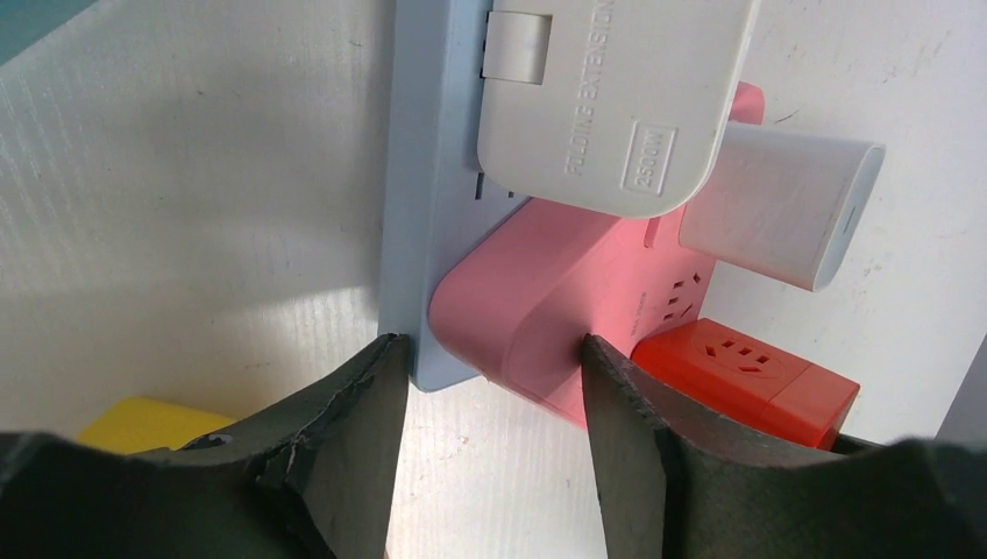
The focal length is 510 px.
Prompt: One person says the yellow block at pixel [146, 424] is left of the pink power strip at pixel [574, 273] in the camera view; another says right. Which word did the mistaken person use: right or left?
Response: Right.

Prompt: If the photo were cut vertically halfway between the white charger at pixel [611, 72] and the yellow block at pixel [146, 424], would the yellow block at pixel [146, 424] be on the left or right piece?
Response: Left.

